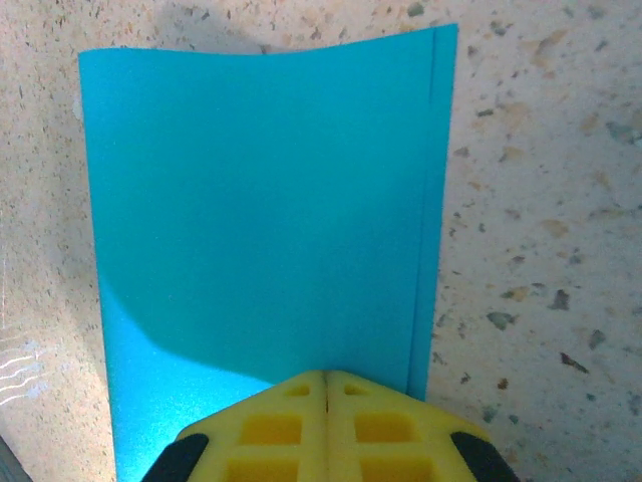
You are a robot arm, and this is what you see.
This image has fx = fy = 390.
Next, the distance between the surface at (488, 159) and the surface at (24, 250). I need it in meters. Tell me briefly. 0.270 m or so.
Distance from camera to the surface at (488, 159): does it exceed 0.05 m? Yes.
Is the distance from the camera to the surface at (22, 218) greater than the distance to the surface at (288, 117)? Yes.
How far is the surface at (221, 63) located from the surface at (464, 304) in meters? Answer in a sentence. It's about 0.073 m.
Which sits further from the lens, the surface at (167, 425) or the surface at (464, 304)? Answer in a sentence. The surface at (167, 425) is farther.
How far does the surface at (167, 425) sit from the surface at (22, 218) in meters? Tell me briefly. Around 0.180 m.
